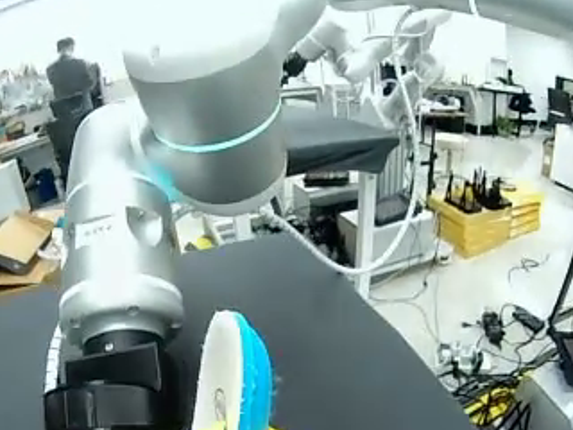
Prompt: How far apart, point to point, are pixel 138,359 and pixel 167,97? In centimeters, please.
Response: Around 16.9 cm.

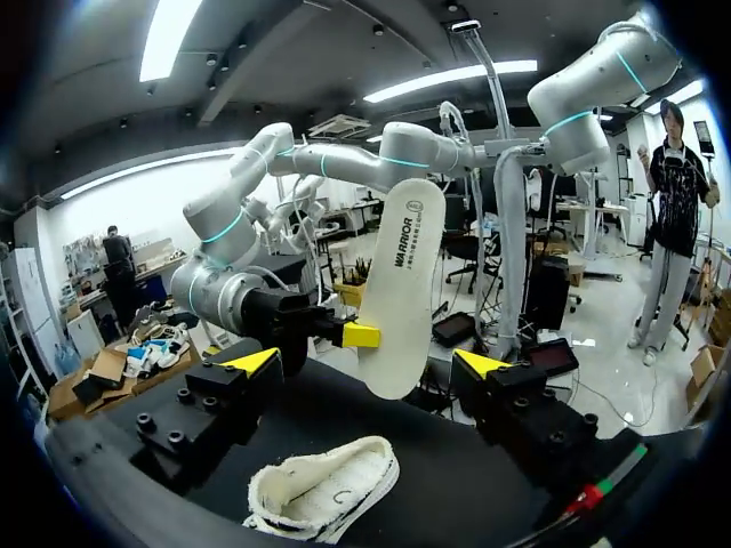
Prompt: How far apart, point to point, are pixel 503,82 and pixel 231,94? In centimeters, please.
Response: Around 443.4 cm.

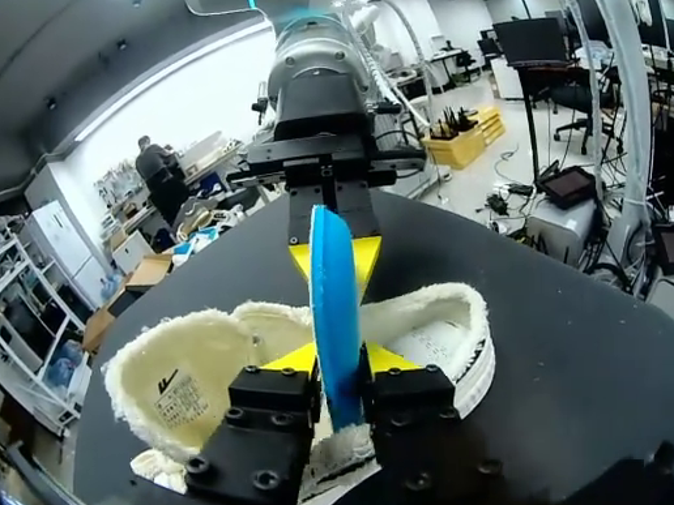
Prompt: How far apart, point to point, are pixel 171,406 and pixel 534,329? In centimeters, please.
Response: Around 22.1 cm.

